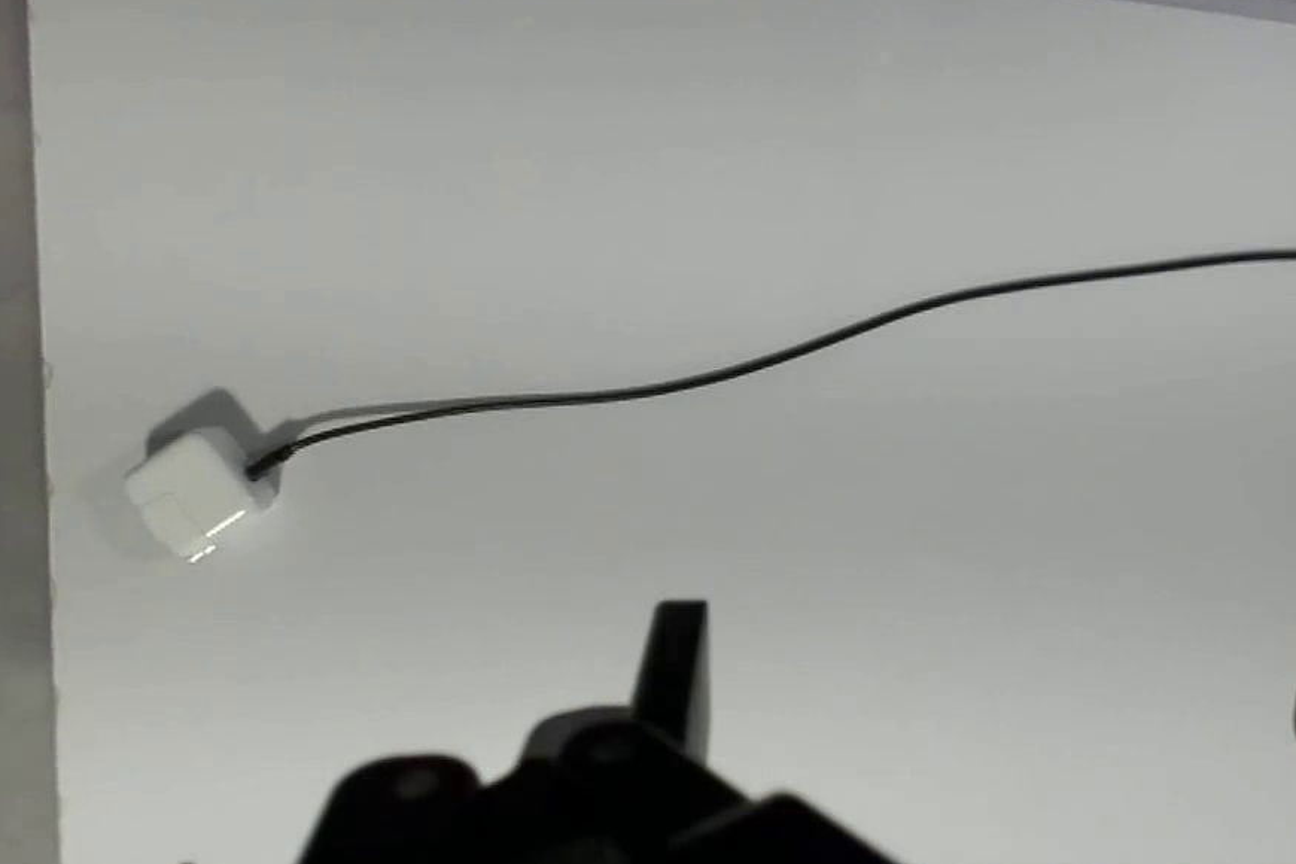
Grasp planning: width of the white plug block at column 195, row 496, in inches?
2.1 in.

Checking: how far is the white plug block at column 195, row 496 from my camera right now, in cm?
47.6 cm.

